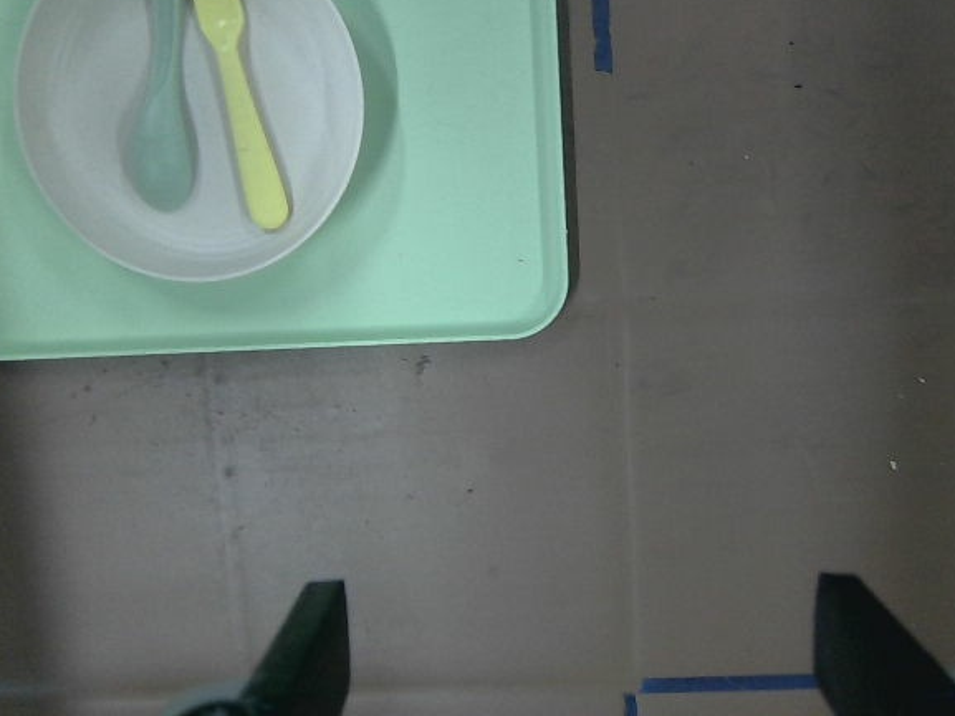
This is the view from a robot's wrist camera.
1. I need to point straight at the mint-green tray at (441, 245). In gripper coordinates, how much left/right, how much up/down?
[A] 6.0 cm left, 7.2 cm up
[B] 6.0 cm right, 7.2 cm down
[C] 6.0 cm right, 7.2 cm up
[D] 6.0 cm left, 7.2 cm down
[A]
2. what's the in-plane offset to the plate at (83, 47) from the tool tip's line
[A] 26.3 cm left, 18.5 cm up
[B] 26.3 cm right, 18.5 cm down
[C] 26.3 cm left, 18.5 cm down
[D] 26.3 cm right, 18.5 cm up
[A]
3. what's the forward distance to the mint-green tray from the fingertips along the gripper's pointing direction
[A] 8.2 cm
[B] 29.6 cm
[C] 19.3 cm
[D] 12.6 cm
[B]
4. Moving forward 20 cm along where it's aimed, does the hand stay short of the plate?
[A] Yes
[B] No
[A]
